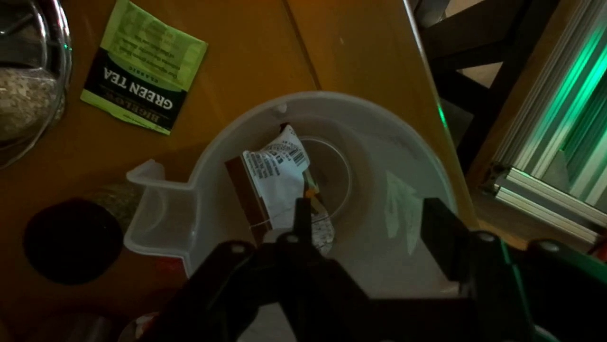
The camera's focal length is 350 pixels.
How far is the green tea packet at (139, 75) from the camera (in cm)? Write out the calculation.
True span: about 7.6 cm
Edge pixels: (120, 119), (162, 22)
Apparent span = sqrt((162 - 120)^2 + (119 - 22)^2) = 106 px
Depth = focal length * true span / apparent span = 350 * 7.6 / 106 = 25.1 cm
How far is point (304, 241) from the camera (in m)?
0.12
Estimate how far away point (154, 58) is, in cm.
24.9
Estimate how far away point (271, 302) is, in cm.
12.0
